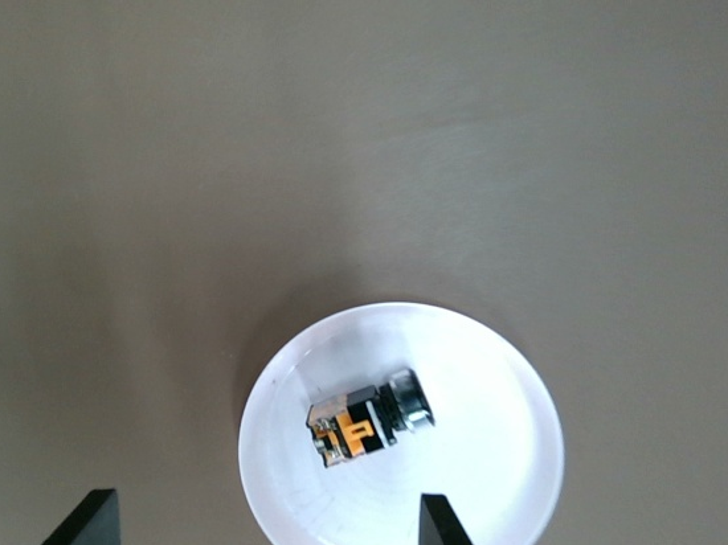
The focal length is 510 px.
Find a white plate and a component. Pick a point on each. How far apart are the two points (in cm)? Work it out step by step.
White plate: pixel (344, 521), depth ~ 32.0 cm
Component: pixel (355, 423), depth ~ 27.6 cm
Gap in the image plane ~ 7.0 cm
Depth gap = 32.0 - 27.6 = 4.4 cm
Straight-line distance = sqrt(gap in the image plane**2 + depth gap**2) = sqrt(7.0**2 + 4.4**2) = 8.3 cm
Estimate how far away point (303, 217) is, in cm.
29.8
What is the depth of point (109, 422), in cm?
33.5
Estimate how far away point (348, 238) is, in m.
0.297
